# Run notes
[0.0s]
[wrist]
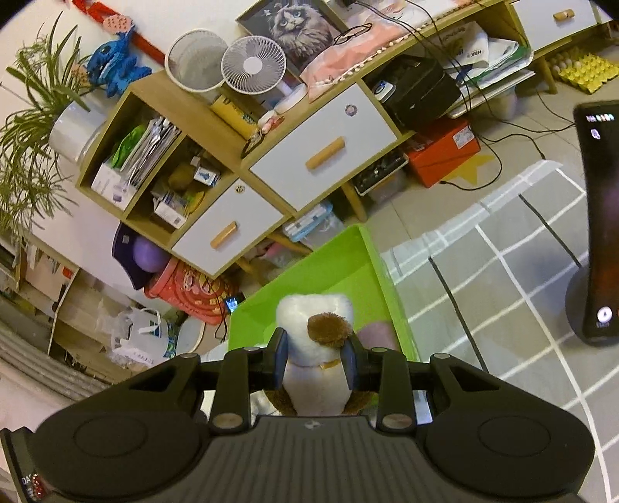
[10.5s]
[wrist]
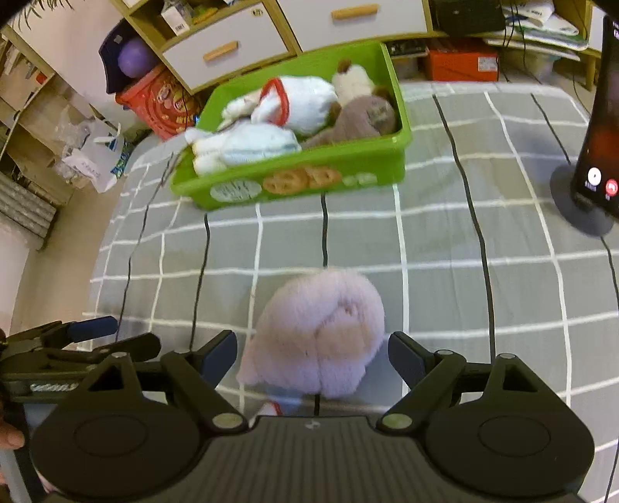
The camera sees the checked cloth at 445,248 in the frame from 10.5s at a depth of 22.7 cm.
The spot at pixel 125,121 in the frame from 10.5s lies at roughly 116.5 cm from the camera.
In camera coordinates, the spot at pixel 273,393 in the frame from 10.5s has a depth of 22.8 cm.
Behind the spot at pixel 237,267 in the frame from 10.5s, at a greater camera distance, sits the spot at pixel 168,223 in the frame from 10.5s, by 6.6 cm.
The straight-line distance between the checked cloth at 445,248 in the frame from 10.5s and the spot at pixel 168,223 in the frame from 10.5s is 33.9 cm.
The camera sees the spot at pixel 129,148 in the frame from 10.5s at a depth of 122.9 cm.
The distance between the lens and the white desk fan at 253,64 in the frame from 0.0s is 66.2 cm.
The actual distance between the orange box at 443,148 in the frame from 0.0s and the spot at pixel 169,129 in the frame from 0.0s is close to 76.4 cm.
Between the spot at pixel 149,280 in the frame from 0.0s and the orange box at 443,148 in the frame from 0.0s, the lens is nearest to the orange box at 443,148 in the frame from 0.0s.
